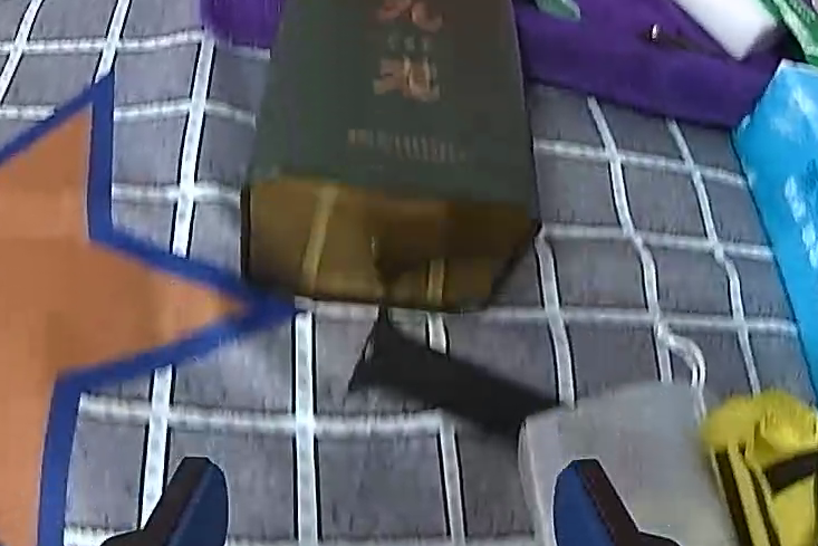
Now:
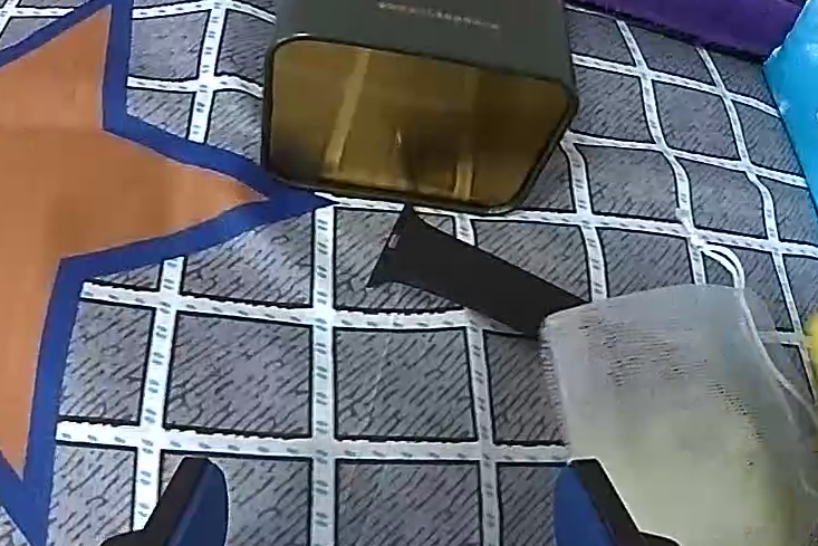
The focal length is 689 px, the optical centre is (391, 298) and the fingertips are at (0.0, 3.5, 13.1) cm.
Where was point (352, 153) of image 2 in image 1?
[328, 260]
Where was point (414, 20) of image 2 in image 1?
[383, 150]
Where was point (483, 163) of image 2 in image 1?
[455, 266]
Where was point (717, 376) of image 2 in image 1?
[675, 473]
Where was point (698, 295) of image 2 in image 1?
[658, 395]
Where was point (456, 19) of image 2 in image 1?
[424, 145]
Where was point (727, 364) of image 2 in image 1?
[688, 459]
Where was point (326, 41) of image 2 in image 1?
[297, 176]
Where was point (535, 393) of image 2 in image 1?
[504, 489]
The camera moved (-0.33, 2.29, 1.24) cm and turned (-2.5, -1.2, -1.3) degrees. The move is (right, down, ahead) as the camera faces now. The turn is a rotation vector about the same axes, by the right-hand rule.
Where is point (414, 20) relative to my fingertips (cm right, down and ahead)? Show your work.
In image 1: (383, 150)
Lens distortion: too large to triangulate
Estimated depth ≈ 16.0 cm
Right of the camera ≈ 0.6 cm
Down from the camera ≈ -6.8 cm
Offset = (right, down, depth) − fingertips = (0.6, -6.8, 16.0) − (0.0, 3.5, 13.1) = (0.6, -10.3, 2.9) cm
Would closing now pinch that exact spot? no
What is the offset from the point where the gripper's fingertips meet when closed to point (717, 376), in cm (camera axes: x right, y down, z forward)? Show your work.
In image 1: (675, 473)
Lens distortion: too large to triangulate
Estimated depth ≈ 17.1 cm
Right of the camera ≈ 8.8 cm
Down from the camera ≈ 2.1 cm
Offset = (right, down, depth) − fingertips = (8.8, 2.1, 17.1) − (0.0, 3.5, 13.1) = (8.8, -1.4, 4.0) cm
Would closing now pinch that exact spot? no
